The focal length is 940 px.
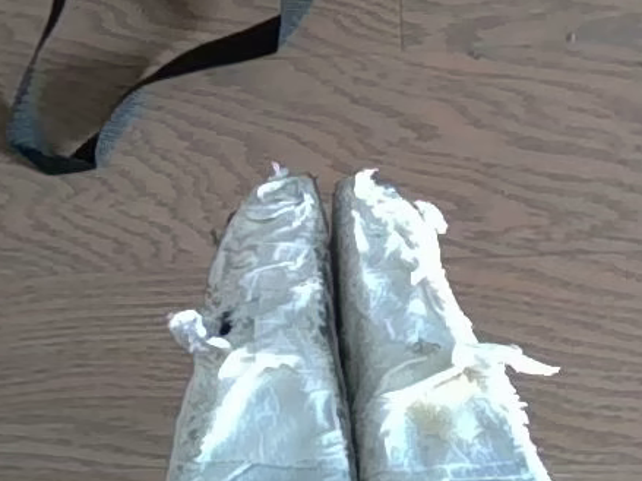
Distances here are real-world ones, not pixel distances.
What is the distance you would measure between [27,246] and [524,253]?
12.35 inches

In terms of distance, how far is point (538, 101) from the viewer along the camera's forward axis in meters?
0.590

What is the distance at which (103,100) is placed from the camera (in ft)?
1.935

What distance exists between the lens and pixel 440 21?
590 mm

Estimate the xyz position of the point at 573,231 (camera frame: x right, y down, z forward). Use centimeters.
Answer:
(15.2, -0.5, 59.0)

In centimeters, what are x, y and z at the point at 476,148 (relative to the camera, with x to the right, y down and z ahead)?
(9.3, -5.6, 59.0)

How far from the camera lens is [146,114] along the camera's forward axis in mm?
590

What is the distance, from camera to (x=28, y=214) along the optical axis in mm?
591

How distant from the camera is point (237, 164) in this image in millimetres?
590

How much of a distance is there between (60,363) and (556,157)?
33.7cm

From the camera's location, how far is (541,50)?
590mm

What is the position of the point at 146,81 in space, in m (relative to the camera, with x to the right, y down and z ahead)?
(-0.108, -0.097, 0.567)

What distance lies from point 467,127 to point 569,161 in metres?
0.065

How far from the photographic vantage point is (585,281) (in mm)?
590

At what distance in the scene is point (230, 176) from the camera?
589 millimetres
